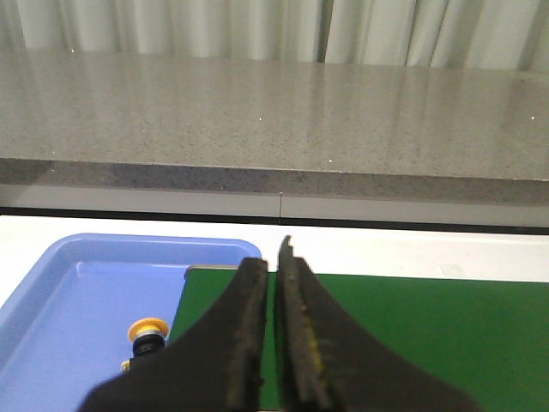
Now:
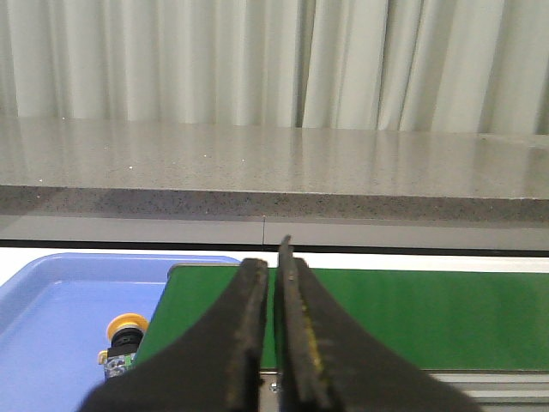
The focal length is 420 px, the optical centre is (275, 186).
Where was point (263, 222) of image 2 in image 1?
[280, 197]
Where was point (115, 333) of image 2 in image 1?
[136, 338]
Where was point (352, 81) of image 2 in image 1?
[383, 10]
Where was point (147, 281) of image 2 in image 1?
[167, 264]
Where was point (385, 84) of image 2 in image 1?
[420, 13]
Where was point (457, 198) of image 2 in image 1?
[486, 179]
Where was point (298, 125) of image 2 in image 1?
[320, 60]
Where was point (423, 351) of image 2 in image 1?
hidden
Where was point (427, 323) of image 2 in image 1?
[441, 351]
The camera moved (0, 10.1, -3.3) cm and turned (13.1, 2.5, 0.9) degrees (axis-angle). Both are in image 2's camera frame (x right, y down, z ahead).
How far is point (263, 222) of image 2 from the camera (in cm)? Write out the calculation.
In image 1: (280, 197)
Lens distortion: small
With the camera's turn undone = (280, 197) rotated by (-13.1, -2.5, -0.9) degrees = (262, 296)
Disparity in y = 296 - 222 = 74 px
Pixels from centre = 296 - 186 = 110 px
Depth = (focal length · move down - pixels from centre · move ahead) / disparity = (420 · 10.1 - 110 · (-3.3)) / 74 = (4242 - (-363)) / 74 = 4605 / 74 = 62.2 cm
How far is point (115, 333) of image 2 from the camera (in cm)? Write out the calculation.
In image 1: (136, 338)
Lens distortion: small
With the camera's turn undone = (136, 338) rotated by (-13.1, -2.5, -0.9) degrees = (100, 465)
Disparity in y = 465 - 333 = 132 px
Pixels from centre = 465 - 186 = 279 px
Depth = (focal length · move down - pixels from centre · move ahead) / disparity = (420 · 10.1 - 279 · (-3.3)) / 132 = (4242 - (-920.7)) / 132 = 5162.7 / 132 = 39.1 cm
